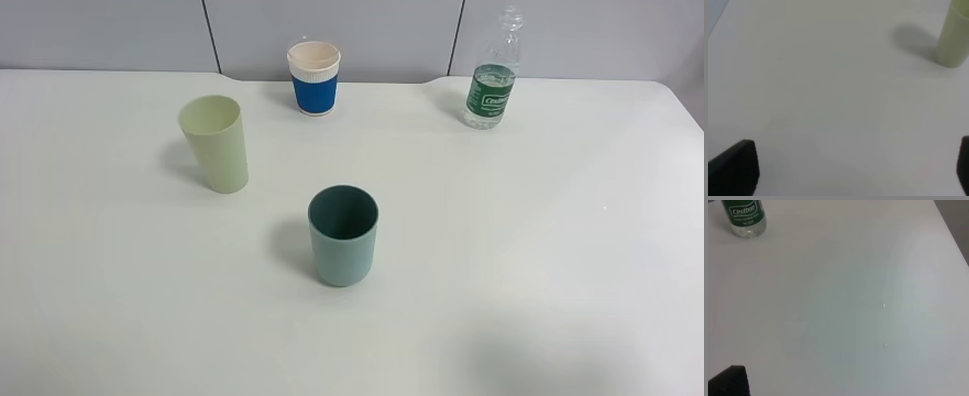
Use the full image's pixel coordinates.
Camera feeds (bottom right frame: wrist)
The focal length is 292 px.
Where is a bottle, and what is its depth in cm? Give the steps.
Location: (744, 217)
Edge pixels: (728, 219), (765, 219)
Size in the image = 765 - 728 = 37 px
Physical size ≈ 6.0 cm
Distance from the camera = focal length * physical size / size in the image = 292 * 6.0 / 37 = 47.4 cm
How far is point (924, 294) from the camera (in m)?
0.450
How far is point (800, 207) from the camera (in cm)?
56.1
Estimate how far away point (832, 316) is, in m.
0.420
